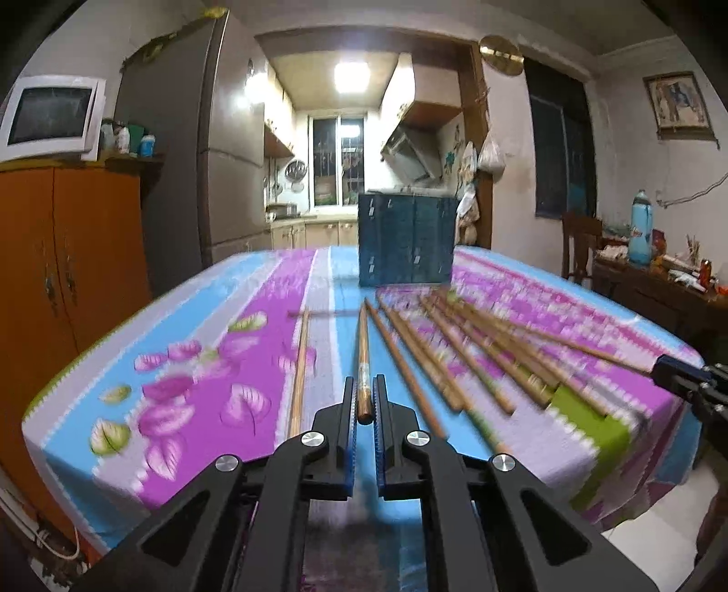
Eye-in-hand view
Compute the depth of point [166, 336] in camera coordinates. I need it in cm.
25.4

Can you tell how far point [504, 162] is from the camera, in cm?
137.0

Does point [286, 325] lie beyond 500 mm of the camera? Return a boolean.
false

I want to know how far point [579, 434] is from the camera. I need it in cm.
11.8

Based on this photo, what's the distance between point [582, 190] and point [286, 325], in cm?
246.3

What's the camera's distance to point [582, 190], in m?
1.584

